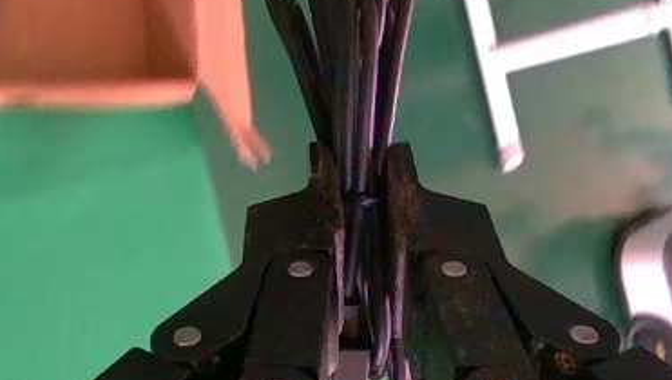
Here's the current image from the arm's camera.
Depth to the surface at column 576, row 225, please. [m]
1.847 metres.
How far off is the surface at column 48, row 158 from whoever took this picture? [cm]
42.3 centimetres.
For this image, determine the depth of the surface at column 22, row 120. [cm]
41.6 centimetres.
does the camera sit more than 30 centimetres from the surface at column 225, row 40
Yes.
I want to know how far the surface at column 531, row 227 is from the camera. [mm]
1745 millimetres.
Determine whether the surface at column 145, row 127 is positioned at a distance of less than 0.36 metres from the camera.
No.
